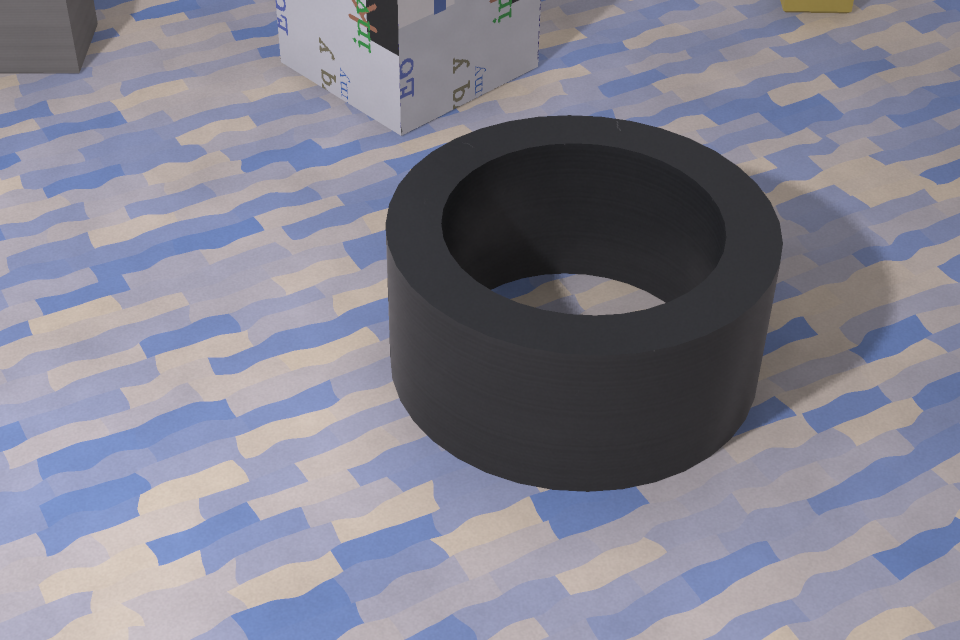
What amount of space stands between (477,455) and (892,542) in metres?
0.108

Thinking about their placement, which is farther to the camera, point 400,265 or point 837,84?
point 837,84

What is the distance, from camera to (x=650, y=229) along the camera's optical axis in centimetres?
42.9

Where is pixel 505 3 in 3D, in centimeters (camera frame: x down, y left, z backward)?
(-11.1, -0.9, -51.0)

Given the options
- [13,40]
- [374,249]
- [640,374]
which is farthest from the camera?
[13,40]

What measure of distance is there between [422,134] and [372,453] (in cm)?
15.4

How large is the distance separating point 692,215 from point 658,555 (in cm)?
10.1

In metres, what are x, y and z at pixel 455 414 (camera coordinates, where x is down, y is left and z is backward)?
(0.025, 0.006, -0.379)

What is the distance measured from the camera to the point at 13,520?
37.1cm

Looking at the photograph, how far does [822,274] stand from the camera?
0.451 meters

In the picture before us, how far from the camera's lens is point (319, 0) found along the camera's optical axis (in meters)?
0.504

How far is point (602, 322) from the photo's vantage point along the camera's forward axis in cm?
35.9

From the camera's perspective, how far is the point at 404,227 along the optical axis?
387 millimetres

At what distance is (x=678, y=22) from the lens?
56.9 cm

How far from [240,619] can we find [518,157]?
153 mm

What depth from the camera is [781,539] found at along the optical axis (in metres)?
0.370

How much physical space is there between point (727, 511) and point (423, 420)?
8.4 cm

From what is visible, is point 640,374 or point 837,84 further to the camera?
point 837,84

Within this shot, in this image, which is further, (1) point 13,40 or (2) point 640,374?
(1) point 13,40

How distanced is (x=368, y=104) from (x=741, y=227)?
171 millimetres

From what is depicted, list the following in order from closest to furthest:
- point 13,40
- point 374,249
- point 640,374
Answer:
point 640,374
point 374,249
point 13,40

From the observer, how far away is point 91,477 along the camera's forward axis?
0.382m

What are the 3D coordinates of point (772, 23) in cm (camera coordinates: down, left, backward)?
(-11.6, -11.4, -57.0)
